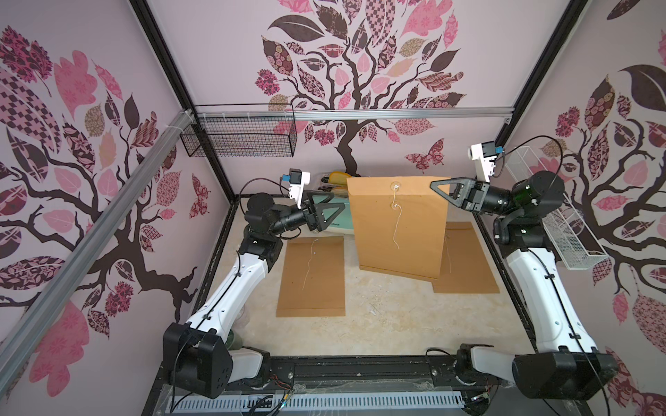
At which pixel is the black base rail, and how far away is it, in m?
(369, 374), 0.764 m
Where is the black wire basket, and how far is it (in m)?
(270, 129), 0.951 m
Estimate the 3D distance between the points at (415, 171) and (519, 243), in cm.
73.7
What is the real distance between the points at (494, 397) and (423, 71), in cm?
101.9
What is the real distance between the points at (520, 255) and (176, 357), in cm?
61.5
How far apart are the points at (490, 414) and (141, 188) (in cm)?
112.6
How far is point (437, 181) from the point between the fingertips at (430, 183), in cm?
1.6
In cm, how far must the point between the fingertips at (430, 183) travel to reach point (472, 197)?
9.2
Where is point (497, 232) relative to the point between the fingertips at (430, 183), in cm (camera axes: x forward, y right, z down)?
-4.1, 12.5, 10.7
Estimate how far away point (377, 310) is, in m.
0.884
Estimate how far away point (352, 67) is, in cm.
83.5
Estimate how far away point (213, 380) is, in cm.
41.6
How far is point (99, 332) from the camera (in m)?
0.591
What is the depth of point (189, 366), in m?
0.426
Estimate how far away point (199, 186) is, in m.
1.002
